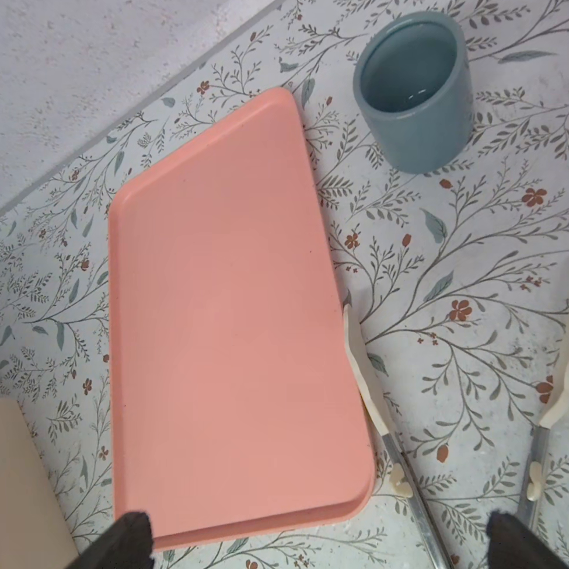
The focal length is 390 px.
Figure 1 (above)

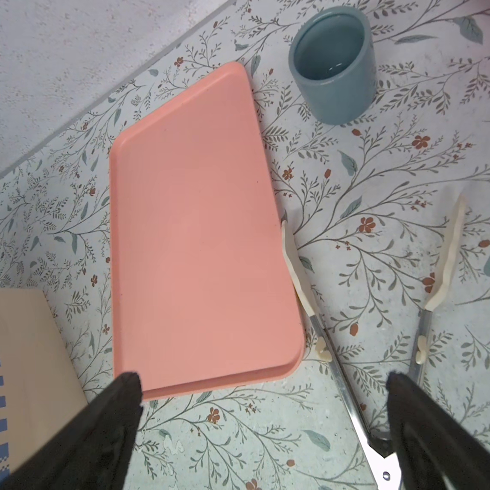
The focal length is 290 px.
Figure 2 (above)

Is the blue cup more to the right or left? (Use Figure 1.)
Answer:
Right.
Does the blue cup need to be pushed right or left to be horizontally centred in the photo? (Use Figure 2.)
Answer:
Left.
